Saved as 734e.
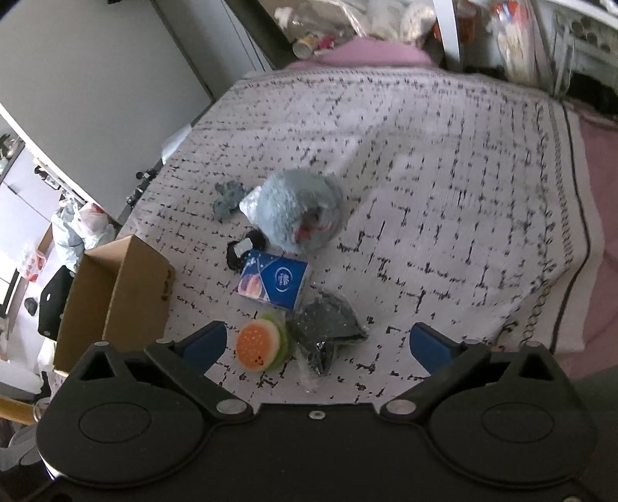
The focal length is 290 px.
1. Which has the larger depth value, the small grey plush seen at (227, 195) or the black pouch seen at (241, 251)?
small grey plush
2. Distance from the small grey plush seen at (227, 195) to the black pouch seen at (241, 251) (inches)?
4.3
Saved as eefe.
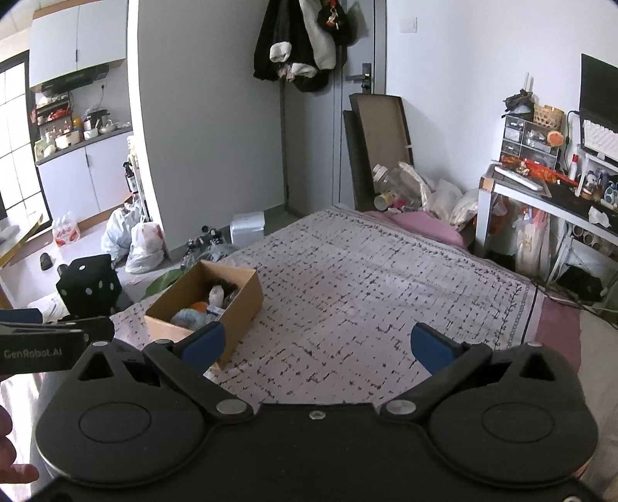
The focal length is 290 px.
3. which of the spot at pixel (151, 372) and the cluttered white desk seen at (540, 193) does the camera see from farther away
cluttered white desk seen at (540, 193)
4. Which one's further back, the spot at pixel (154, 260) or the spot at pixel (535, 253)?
spot at pixel (154, 260)
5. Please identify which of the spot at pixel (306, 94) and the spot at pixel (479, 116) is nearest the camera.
spot at pixel (479, 116)
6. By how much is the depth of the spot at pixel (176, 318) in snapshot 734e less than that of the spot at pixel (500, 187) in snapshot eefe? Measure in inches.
11.3
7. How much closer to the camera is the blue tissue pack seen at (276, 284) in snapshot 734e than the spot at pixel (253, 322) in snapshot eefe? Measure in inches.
11.1
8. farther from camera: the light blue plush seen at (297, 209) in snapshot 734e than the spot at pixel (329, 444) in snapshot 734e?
Yes.
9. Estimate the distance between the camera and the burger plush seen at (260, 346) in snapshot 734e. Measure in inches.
10.0
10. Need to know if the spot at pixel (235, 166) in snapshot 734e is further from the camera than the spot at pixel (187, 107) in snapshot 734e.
No.
